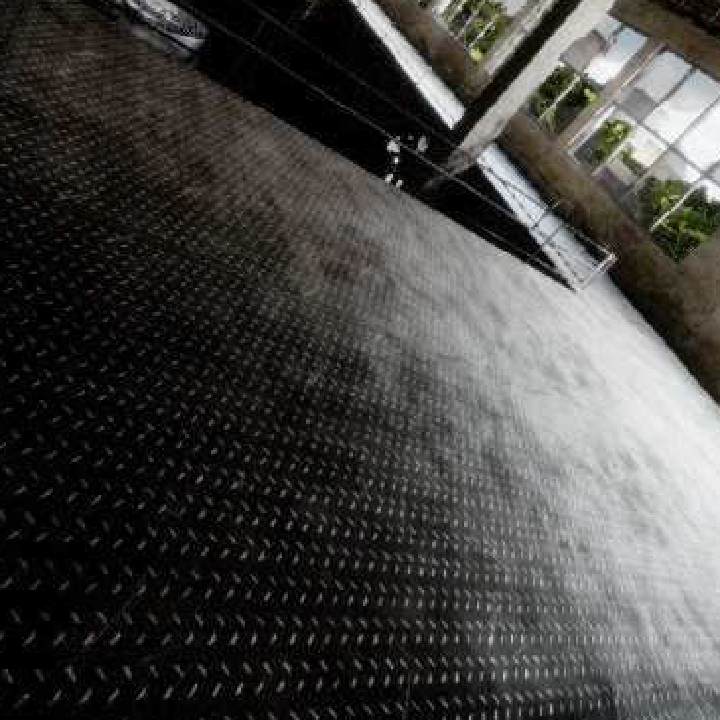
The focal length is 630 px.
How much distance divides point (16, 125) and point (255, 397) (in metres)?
1.65

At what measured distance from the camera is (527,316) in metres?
5.80

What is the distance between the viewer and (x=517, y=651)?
2590 millimetres

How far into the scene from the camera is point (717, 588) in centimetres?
424

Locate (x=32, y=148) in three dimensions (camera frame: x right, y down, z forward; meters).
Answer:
(-1.44, -0.94, 2.77)

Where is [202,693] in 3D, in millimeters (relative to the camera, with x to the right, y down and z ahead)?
(-388, 817, 1738)

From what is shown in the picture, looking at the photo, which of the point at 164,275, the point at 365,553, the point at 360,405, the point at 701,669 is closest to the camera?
the point at 365,553

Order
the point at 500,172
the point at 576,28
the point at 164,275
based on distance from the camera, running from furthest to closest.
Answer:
the point at 500,172 > the point at 576,28 > the point at 164,275

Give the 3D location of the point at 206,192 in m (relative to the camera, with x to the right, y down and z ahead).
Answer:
(-0.86, -0.95, 3.50)

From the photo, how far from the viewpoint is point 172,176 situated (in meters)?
3.38

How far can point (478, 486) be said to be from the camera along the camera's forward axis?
3.23 metres

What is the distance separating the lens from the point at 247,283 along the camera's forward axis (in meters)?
3.14

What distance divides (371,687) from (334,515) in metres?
0.58

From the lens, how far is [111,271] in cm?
256

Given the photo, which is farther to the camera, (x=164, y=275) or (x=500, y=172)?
(x=500, y=172)

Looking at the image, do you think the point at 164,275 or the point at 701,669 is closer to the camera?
the point at 164,275

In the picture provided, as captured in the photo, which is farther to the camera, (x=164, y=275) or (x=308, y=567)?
(x=164, y=275)

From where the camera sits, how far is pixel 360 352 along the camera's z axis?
3381mm

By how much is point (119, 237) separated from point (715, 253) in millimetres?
9123

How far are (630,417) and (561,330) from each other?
106 centimetres

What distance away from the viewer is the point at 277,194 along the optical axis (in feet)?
13.4

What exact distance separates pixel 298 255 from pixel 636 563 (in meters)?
2.65

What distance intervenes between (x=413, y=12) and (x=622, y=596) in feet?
61.5
